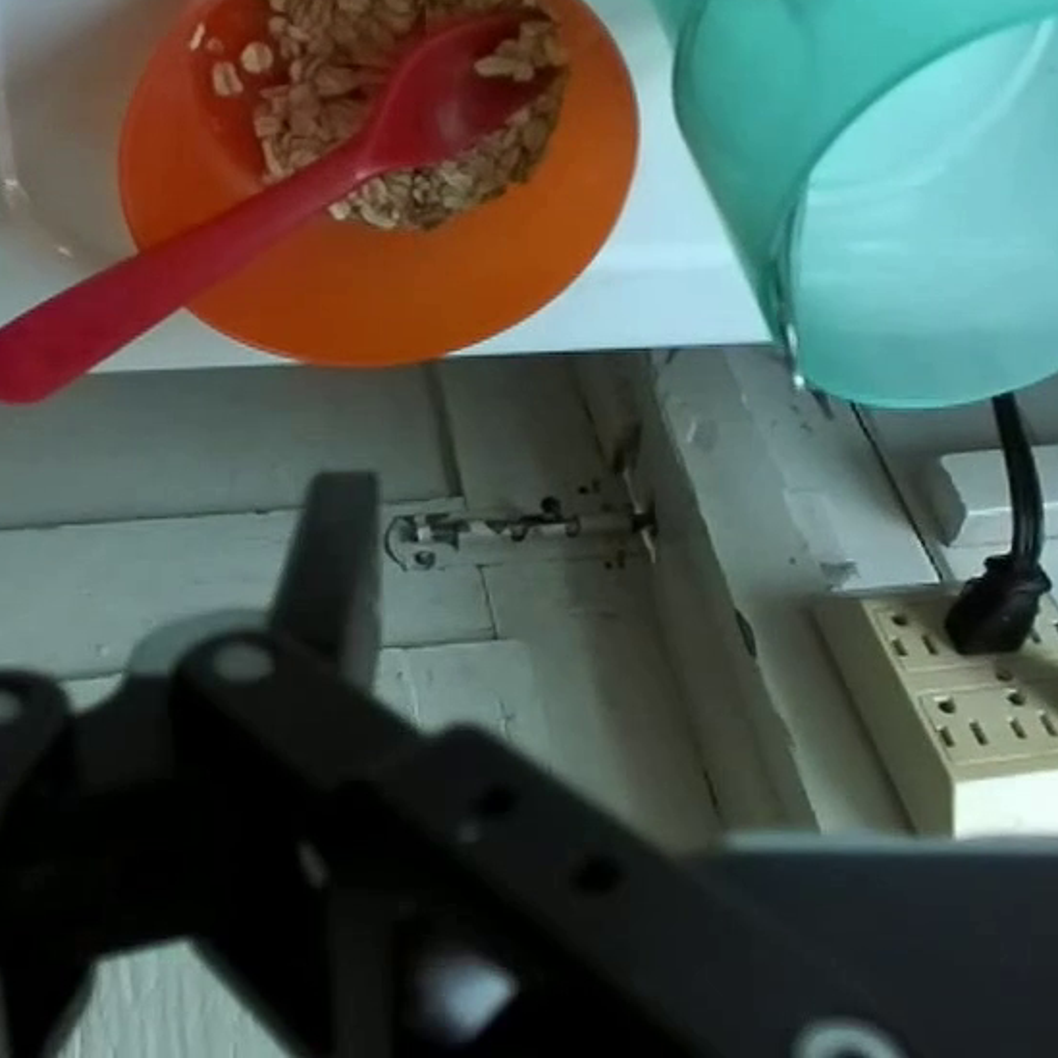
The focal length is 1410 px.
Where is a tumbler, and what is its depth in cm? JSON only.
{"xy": [899, 37], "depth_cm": 22.1}
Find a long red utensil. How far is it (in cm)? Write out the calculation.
Position in the image: (205, 251)
Edge pixels: (0, 401), (482, 69)
Size in the image = √((482 − 0)² + (401 − 69)²) = 585 px
Actual size ≈ 13.5 cm
Distance from the camera = focal length × actual size ÷ size in the image = 1410 × 13.5 ÷ 585 = 32.5 cm
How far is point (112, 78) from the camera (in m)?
0.345
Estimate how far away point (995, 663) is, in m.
0.514
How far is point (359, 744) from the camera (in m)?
0.100
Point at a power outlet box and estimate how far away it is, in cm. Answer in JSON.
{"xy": [1005, 721], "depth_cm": 49.7}
